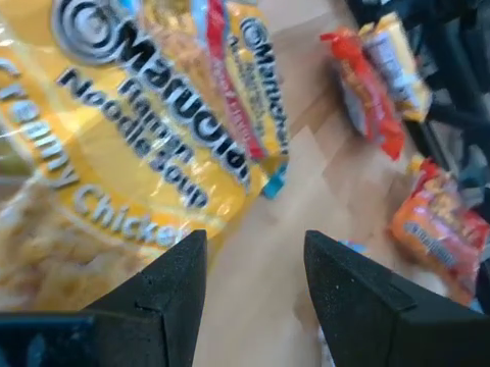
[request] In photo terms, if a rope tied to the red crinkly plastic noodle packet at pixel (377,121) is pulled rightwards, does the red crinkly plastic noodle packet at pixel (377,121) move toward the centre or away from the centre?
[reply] Away from the centre
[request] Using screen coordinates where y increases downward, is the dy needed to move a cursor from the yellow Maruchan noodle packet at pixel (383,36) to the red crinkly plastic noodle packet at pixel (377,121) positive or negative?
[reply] Positive
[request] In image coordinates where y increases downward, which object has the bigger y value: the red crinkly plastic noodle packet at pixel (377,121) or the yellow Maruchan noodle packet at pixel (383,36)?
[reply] The red crinkly plastic noodle packet
